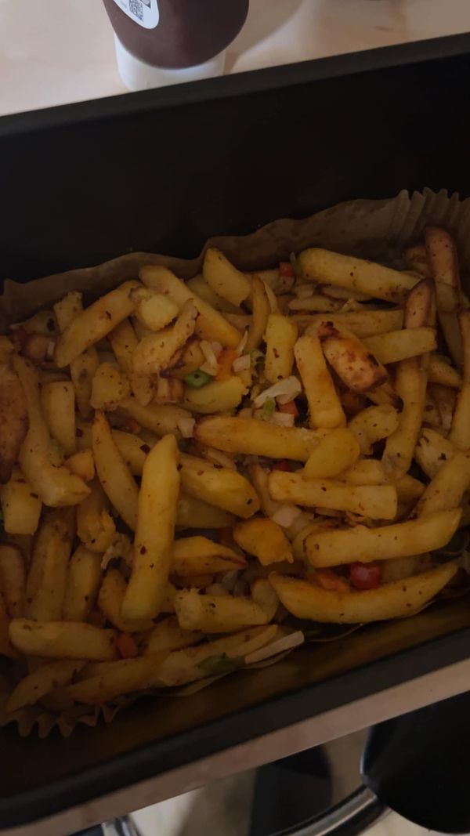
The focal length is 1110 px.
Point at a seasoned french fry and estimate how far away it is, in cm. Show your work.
Position in the image: (363, 600)
Opposite edges: (283, 603), (453, 577)
Span in the image = √((453 - 283)² + (603 - 577)²) = 172 px
Real span ≈ 6.4 cm
Distance from the camera = focal length × real span / span in the image = 1110 × 6.4 / 172 = 41.3 cm
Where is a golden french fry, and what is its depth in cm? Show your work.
Position in the image: (153, 533)
Opposite edges: (141, 618), (168, 436)
Span in the image = √((168 - 141)² + (618 - 436)²) = 184 px
Real span ≈ 7.0 cm
Distance from the camera = focal length × real span / span in the image = 1110 × 7.0 / 184 = 42.2 cm
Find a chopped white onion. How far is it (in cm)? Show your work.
Position in the image: (276, 647)
Opposite edges: (245, 661), (304, 635)
Span in the image = √((304 - 245)² + (661 - 635)²) = 64 px
Real span ≈ 2.4 cm
Distance from the camera = focal length × real span / span in the image = 1110 × 2.4 / 64 = 41.6 cm
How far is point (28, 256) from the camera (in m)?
0.470
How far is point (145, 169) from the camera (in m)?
0.456
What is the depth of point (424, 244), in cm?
51.5
